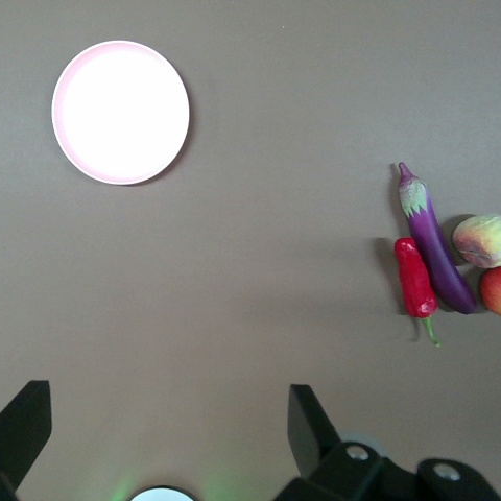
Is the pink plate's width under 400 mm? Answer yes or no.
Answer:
Yes.
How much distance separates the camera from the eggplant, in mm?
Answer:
The camera is 578 mm from the eggplant.
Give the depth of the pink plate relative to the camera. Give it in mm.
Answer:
I'd say 590 mm.
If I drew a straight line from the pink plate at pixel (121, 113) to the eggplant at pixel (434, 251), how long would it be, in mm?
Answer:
495 mm or so.
